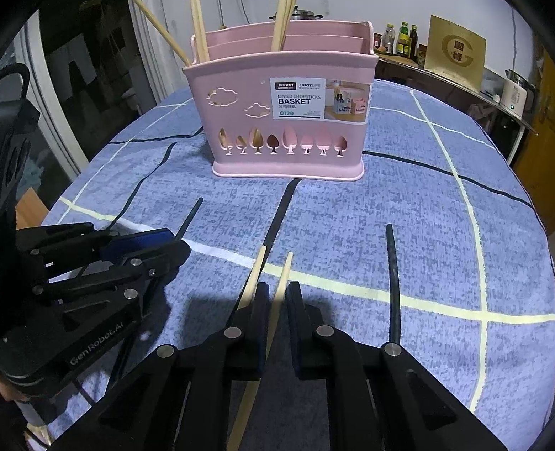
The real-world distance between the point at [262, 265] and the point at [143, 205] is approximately 14cm.
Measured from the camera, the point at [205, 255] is 15cm away.
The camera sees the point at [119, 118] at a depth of 232cm.
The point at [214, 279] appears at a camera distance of 13cm.
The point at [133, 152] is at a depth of 27cm.
